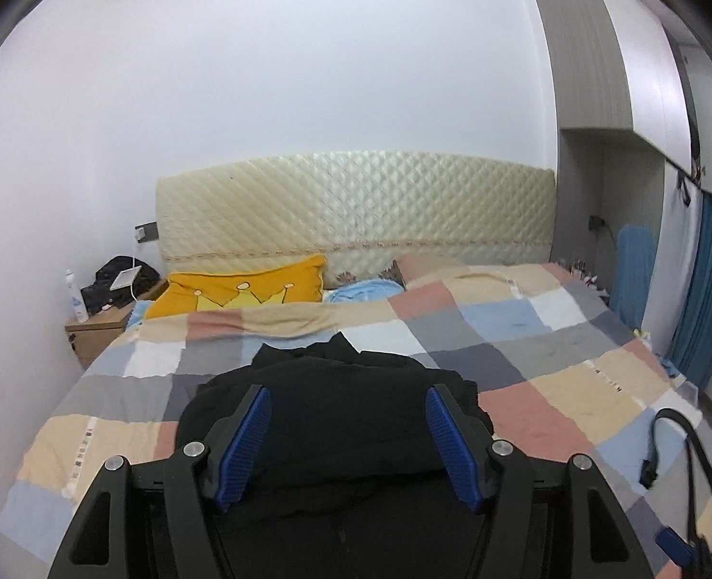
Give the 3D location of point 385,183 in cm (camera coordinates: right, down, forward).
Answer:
(11.1, -39.6, 104.6)

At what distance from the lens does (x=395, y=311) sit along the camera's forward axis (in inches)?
34.07

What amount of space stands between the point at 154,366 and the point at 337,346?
1.631 feet

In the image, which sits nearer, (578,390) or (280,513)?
(280,513)

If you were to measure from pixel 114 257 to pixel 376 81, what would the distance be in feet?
4.857

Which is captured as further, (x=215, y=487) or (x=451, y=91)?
(x=451, y=91)

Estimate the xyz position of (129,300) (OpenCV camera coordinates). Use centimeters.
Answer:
(-94.3, 2.9, 96.6)

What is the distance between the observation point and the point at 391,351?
0.699 meters

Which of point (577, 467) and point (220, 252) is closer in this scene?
point (577, 467)

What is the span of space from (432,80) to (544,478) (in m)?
1.332

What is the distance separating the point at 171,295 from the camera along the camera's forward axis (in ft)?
2.943

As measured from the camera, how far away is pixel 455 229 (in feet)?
3.624

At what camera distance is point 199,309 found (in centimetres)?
81.0

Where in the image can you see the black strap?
(689, 476)

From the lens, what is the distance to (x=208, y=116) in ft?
3.117

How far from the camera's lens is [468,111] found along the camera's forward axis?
1.028 m

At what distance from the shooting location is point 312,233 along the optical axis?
1080 millimetres

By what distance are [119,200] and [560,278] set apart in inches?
75.87
